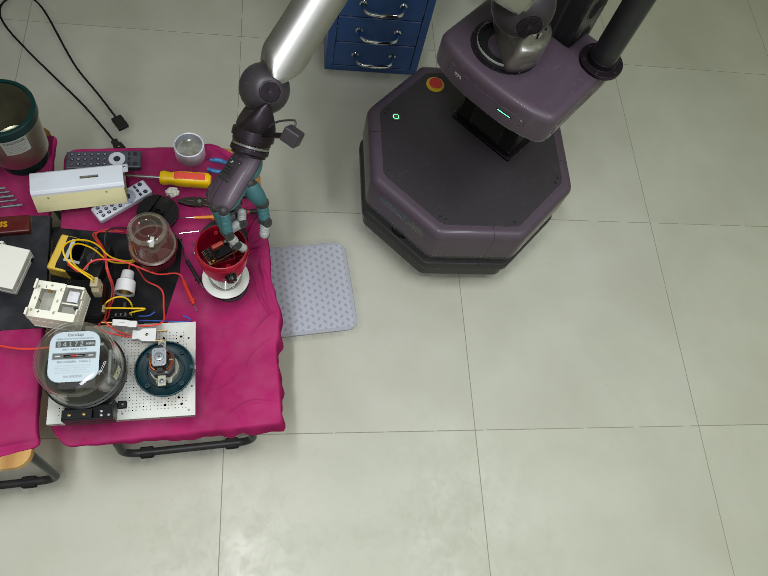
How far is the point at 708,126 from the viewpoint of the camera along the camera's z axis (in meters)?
2.189

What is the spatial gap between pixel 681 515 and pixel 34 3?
2.250 meters

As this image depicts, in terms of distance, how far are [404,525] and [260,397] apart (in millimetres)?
529

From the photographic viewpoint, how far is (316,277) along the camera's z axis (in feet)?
5.746

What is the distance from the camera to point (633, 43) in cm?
229.1

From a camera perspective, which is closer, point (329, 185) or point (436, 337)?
point (436, 337)

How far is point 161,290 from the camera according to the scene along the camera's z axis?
1.293m

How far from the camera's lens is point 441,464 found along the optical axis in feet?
5.293

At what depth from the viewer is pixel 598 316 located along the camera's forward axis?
72.53 inches

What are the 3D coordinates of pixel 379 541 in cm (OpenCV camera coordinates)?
(-1.0, 56.9, 152.2)

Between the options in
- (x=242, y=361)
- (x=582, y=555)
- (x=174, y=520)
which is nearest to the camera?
(x=242, y=361)

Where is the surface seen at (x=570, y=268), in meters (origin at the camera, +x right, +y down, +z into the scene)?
(0.520, -0.054, 1.891)

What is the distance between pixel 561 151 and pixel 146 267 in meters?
1.054

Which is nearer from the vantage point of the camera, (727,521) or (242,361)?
(242,361)

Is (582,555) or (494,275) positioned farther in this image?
(494,275)

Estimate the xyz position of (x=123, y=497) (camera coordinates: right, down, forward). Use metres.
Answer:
(-0.568, 0.457, 1.477)

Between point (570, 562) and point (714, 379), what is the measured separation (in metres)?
0.650

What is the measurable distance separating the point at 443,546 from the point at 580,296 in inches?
30.07

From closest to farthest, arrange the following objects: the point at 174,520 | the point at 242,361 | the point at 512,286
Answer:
the point at 242,361 < the point at 174,520 < the point at 512,286

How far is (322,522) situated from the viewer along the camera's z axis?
4.984ft

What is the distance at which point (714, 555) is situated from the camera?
1626 mm

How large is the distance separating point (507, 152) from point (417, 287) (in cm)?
41.5

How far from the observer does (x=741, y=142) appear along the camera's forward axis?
2183 mm
